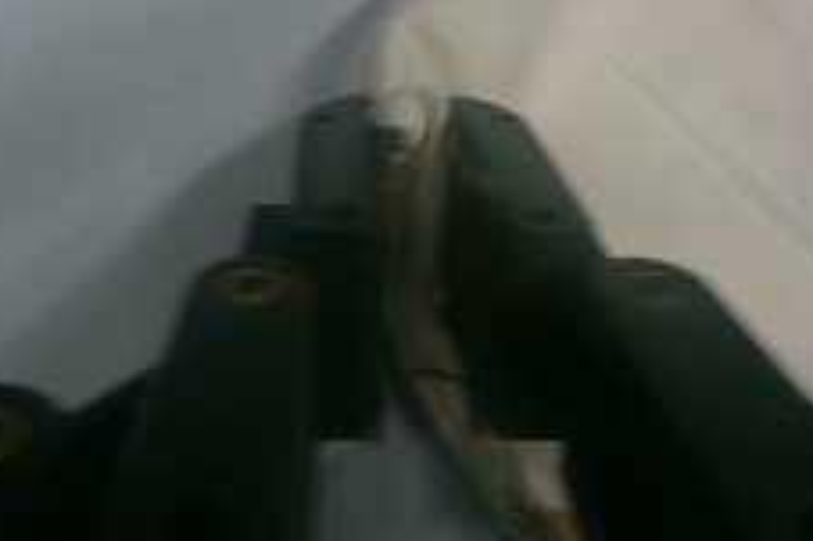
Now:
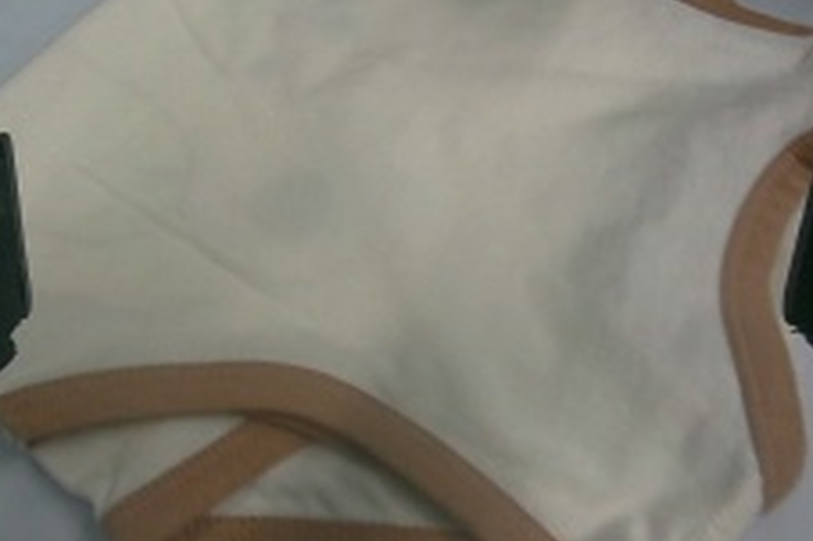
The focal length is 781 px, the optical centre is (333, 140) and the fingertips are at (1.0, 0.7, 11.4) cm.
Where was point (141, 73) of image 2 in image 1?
out of view
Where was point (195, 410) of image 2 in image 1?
out of view
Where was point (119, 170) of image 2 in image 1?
[696, 92]
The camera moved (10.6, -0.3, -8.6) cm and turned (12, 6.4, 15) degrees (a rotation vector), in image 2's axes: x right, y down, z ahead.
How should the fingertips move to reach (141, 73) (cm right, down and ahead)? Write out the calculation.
Same point in image 1: out of view, so can't triangulate
Depth ≈ 24.2 cm
Right of the camera = (x − centre x) × depth ÷ focal length = (141 − 333) × 24.2 ÷ 781 = -5.9 cm
Down from the camera = (y − centre y) × depth ÷ focal length = (73 − 140) × 24.2 ÷ 781 = -2.1 cm
Offset = (right, down, depth) − fingertips = (-5.9, -2.1, 24.2) − (1.0, 0.7, 11.4) = (-6.9, -2.8, 12.8) cm
Would the fingertips close on that exact spot? no
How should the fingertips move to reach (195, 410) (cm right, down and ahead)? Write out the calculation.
Same point in image 1: out of view, so can't triangulate
Depth ≈ 18.1 cm
Right of the camera = (x − centre x) × depth ÷ focal length = (195 − 333) × 18.1 ÷ 781 = -3.2 cm
Down from the camera = (y − centre y) × depth ÷ focal length = (410 − 140) × 18.1 ÷ 781 = 6.3 cm
Offset = (right, down, depth) − fingertips = (-3.2, 6.3, 18.1) − (1.0, 0.7, 11.4) = (-4.2, 5.6, 6.7) cm
Would the fingertips close on that exact spot? no
